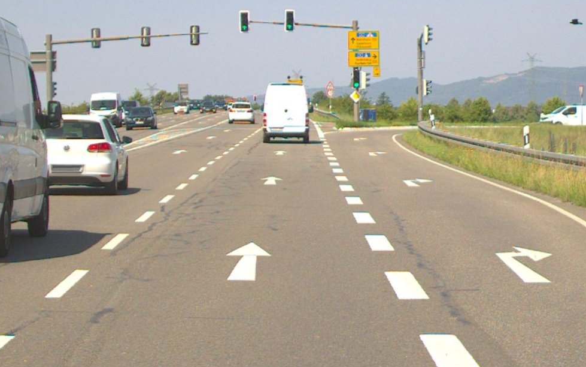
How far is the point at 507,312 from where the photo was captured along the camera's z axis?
624 inches

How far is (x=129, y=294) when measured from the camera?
677 inches

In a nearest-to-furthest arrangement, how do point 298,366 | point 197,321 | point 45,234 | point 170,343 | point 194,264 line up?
point 298,366, point 170,343, point 197,321, point 194,264, point 45,234

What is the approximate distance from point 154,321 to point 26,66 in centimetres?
766

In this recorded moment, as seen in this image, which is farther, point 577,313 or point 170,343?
point 577,313

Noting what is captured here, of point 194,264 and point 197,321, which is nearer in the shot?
point 197,321

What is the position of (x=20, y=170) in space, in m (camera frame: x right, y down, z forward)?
(-2.81, -0.13, 21.30)

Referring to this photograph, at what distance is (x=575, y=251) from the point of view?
22.6 metres

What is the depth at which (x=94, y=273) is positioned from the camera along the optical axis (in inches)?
760

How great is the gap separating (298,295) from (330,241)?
6744 millimetres

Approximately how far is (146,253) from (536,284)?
5.05m

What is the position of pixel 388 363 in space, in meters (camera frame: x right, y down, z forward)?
(0.59, 1.10, 12.66)

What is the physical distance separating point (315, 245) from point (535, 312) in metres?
7.79

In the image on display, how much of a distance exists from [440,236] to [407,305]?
29.0 ft

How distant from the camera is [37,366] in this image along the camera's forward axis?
12.5 metres

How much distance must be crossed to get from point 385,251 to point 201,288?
16.1 ft

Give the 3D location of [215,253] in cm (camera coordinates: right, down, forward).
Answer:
(-83, 74, 2184)

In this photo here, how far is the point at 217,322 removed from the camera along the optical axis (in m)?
15.0

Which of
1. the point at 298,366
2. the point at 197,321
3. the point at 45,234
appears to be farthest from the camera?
the point at 45,234

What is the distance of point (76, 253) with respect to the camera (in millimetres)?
21787

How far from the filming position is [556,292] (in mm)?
17641

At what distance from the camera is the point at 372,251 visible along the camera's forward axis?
22.5 m

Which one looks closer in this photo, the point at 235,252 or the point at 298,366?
the point at 298,366
